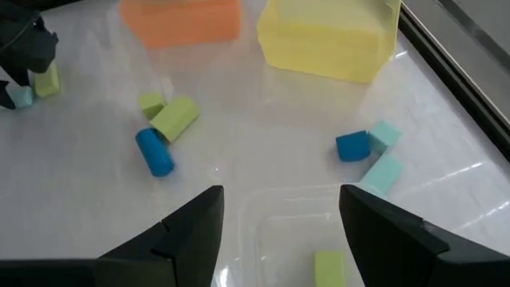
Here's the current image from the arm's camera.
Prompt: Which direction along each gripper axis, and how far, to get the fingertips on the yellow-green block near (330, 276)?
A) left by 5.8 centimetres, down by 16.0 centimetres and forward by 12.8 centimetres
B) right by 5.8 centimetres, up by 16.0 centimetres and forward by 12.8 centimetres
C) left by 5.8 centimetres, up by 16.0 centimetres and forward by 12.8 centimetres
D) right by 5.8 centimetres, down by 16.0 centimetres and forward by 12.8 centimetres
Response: D

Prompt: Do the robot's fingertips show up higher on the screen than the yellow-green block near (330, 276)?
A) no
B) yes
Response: B

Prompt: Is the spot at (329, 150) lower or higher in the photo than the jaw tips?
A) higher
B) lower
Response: A

